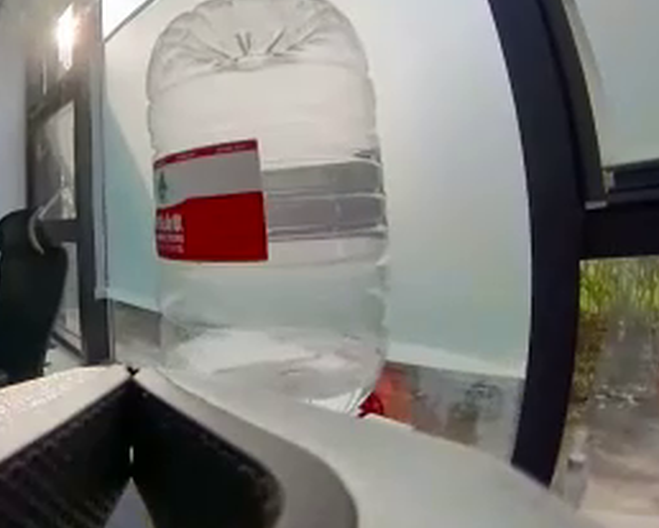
Input: Say which is more distant from the camera: the spot at [374, 57] or the spot at [111, 320].
Output: The spot at [111, 320] is farther.
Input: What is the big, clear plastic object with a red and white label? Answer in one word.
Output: Bottle
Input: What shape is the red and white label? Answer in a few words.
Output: Roughly rectangular
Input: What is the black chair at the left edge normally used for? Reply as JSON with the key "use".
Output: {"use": "sitting on"}
Input: between the spot at [402, 98] and the bottle at [264, 228] which is further from camera
Output: The spot at [402, 98] is the more distant one.
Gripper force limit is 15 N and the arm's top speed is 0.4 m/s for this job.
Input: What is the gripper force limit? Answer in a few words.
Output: 15 N
